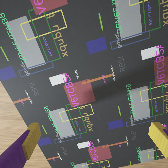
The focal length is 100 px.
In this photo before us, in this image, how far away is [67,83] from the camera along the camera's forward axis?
10.6 centimetres

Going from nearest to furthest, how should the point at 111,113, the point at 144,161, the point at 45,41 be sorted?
the point at 45,41 → the point at 111,113 → the point at 144,161

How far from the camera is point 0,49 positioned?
9.5cm

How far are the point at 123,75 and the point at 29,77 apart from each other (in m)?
0.096

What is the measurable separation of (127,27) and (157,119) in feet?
0.362

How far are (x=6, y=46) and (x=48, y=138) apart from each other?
11.4cm

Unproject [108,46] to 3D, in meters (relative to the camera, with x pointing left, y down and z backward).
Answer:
(-0.023, -0.035, -0.095)

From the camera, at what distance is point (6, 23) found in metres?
0.088

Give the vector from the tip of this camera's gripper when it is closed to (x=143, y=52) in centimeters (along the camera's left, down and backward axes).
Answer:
(-4.7, -7.2, -0.1)

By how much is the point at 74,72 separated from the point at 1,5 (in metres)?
0.081

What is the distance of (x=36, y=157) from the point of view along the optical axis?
0.583ft

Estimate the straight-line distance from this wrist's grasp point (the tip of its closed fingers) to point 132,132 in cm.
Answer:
6.3

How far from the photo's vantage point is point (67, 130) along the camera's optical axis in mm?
126

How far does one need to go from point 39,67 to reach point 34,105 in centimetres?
4.4

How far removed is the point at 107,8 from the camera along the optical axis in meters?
0.085

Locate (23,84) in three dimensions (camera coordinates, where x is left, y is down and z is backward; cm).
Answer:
(6.3, 0.1, -10.6)

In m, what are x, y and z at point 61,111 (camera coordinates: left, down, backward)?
(0.026, 0.032, -0.117)

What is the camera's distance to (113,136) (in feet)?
0.425

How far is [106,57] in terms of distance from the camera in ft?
0.320

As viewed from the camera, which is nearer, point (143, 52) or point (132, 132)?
point (143, 52)

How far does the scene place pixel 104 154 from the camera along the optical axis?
140mm

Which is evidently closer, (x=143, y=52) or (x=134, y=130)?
(x=143, y=52)

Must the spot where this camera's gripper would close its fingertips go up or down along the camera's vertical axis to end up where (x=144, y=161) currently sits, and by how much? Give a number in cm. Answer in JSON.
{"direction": "down", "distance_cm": 6.8}

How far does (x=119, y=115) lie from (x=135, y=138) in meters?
0.043

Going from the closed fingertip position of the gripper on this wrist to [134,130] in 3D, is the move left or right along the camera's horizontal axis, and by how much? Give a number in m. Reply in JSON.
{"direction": "right", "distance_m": 0.053}

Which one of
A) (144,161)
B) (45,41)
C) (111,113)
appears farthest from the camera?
(144,161)
